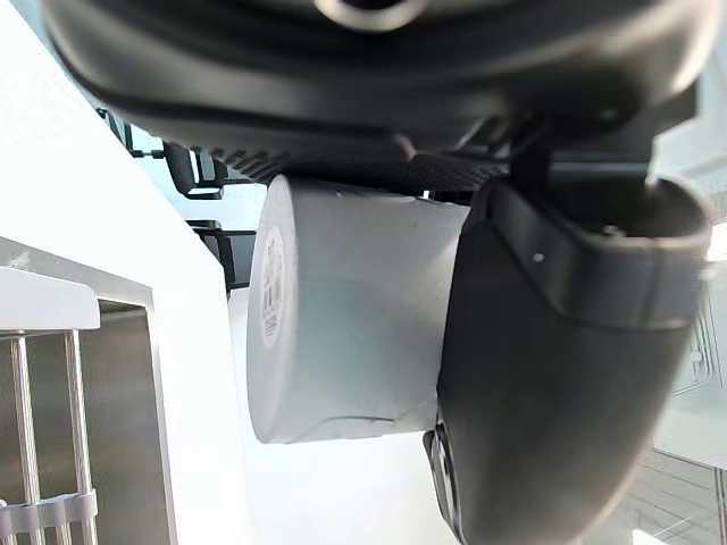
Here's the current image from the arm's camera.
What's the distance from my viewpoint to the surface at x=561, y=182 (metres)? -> 0.048 metres
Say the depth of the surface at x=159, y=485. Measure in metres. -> 0.350 metres
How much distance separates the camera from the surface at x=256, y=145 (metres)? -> 0.057 metres
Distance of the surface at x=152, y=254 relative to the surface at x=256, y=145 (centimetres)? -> 45.2 centimetres
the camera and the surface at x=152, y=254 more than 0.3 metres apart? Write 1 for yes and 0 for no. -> 1
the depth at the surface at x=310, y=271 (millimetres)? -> 67 millimetres
